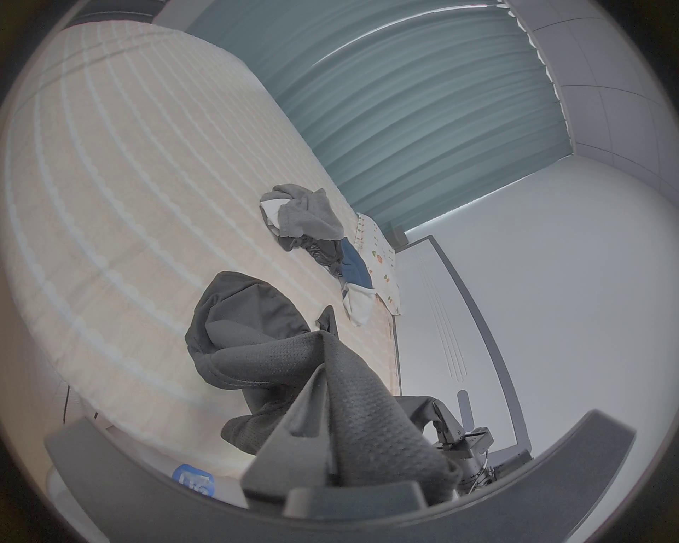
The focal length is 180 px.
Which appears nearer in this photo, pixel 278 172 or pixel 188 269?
pixel 188 269

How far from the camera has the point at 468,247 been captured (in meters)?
1.073

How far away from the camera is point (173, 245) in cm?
22.8

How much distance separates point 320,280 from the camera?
0.571 meters

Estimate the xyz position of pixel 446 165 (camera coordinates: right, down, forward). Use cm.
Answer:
(94.2, -92.7, 131.5)

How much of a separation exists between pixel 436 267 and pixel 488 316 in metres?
0.492

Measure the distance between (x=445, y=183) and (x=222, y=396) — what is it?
1926 millimetres

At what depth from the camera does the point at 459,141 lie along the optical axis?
3.832 ft

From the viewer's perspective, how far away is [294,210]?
16.87 inches

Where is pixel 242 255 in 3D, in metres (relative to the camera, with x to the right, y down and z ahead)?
(-0.196, -0.033, 0.349)

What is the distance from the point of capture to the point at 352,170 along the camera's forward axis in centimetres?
146.9

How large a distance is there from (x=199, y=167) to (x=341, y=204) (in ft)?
3.018

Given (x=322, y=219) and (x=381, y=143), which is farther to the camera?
(x=381, y=143)

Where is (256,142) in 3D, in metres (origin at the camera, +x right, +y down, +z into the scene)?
(-0.300, -0.472, 0.548)

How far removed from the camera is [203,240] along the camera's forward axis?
28.1 cm

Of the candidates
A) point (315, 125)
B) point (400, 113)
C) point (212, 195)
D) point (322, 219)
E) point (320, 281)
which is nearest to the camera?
point (212, 195)

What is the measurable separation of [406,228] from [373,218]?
353 mm

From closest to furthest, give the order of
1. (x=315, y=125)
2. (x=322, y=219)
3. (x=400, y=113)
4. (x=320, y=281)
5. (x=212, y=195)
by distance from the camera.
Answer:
(x=212, y=195) → (x=322, y=219) → (x=320, y=281) → (x=400, y=113) → (x=315, y=125)

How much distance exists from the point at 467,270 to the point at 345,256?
2.637 ft

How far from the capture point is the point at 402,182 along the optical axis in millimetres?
1486

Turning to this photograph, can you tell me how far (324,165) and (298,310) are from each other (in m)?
1.474

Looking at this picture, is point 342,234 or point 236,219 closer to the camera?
point 236,219

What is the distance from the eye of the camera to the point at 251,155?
497 mm
